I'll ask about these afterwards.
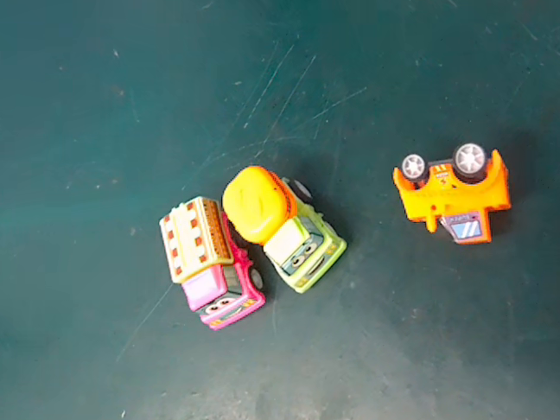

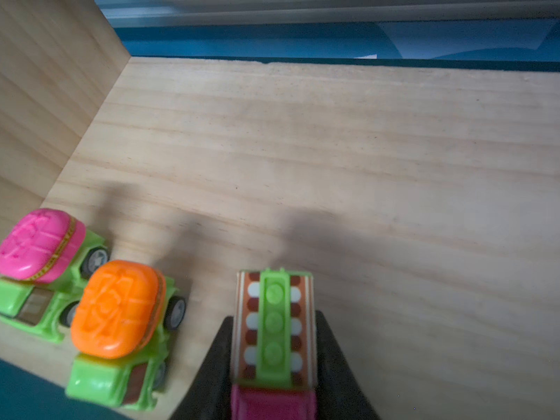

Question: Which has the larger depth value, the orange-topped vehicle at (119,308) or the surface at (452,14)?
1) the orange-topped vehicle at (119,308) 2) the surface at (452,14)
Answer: 2

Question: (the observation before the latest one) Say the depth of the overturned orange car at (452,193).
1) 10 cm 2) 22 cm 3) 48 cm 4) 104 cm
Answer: 2

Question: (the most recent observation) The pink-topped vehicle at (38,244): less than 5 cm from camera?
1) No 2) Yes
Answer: 1

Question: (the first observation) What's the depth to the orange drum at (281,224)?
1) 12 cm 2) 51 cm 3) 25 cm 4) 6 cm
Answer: 3

